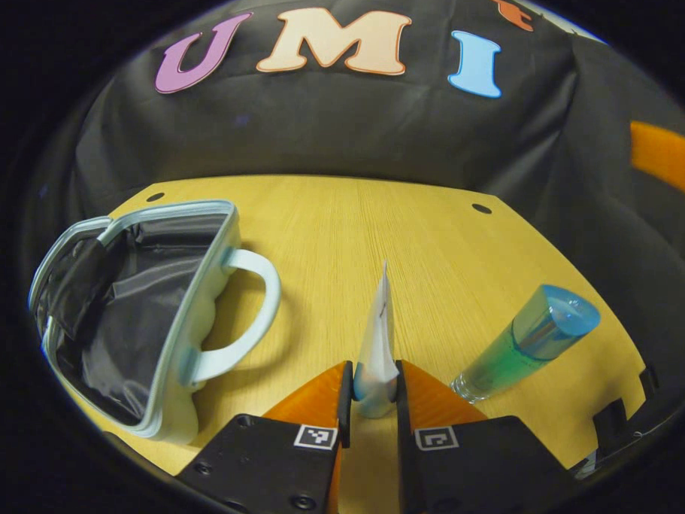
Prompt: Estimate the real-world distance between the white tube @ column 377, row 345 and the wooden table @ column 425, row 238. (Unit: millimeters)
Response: The estimated distance from the wooden table @ column 425, row 238 to the white tube @ column 377, row 345 is 295 millimeters.

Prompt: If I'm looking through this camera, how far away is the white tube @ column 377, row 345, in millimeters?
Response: The white tube @ column 377, row 345 sits 104 millimeters from the camera.

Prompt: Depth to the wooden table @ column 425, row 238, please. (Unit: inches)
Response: The z-distance from the camera to the wooden table @ column 425, row 238 is 14.3 inches.

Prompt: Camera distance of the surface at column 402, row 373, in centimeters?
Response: The z-distance from the camera to the surface at column 402, row 373 is 11.4 centimeters.

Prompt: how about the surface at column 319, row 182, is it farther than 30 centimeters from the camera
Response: Yes

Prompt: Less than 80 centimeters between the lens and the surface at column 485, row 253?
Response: Yes

